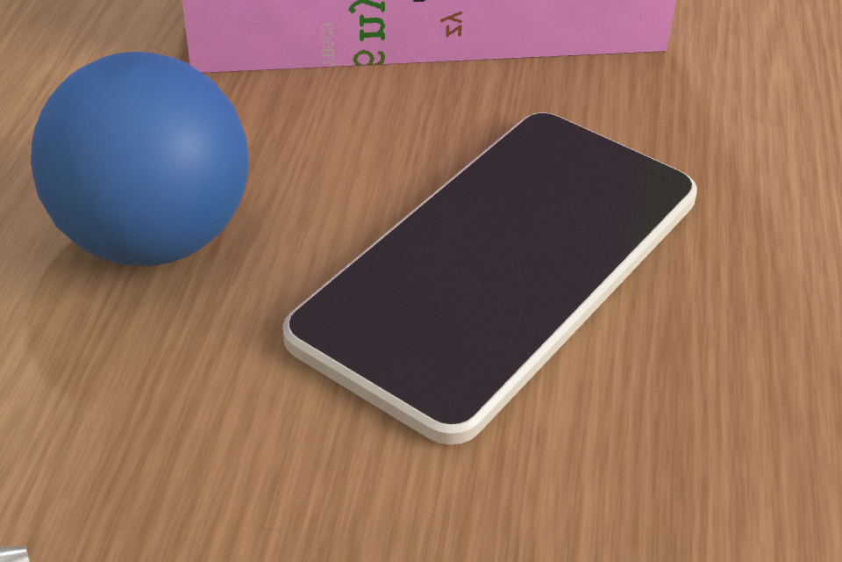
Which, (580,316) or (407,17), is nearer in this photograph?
(580,316)

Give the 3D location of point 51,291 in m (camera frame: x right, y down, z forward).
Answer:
(-0.117, 0.003, 0.401)

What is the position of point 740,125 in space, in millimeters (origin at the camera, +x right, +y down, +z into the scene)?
(120, -58, 473)

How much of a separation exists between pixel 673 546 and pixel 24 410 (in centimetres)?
18.7

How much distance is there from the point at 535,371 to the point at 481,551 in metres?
0.065

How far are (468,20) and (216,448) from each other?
0.690 feet

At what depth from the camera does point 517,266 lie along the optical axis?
15.82 inches

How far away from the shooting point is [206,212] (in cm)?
38.0

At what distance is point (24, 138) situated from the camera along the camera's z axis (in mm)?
457

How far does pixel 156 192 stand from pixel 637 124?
19.2 centimetres

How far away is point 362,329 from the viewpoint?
380mm

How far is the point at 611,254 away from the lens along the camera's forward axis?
407mm

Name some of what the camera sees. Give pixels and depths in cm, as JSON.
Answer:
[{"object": "phone", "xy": [488, 276], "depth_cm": 39.8}]

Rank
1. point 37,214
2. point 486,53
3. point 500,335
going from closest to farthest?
1. point 500,335
2. point 37,214
3. point 486,53

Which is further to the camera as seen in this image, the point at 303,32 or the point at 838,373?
the point at 303,32

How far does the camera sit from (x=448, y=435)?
1.164ft

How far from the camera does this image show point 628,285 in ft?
1.341

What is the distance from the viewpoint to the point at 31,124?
0.463 m
